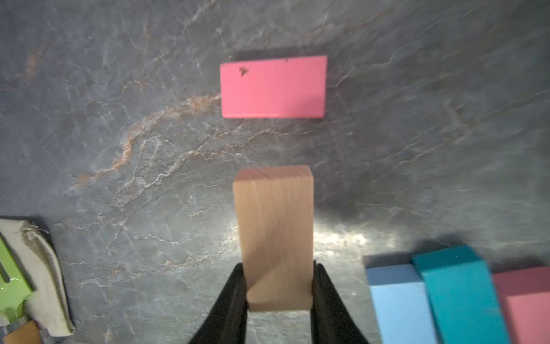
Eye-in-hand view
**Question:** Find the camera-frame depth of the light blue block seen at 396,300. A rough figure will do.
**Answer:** about 0.11 m

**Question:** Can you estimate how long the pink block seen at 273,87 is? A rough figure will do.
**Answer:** about 0.06 m

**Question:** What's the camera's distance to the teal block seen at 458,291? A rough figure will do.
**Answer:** about 0.11 m

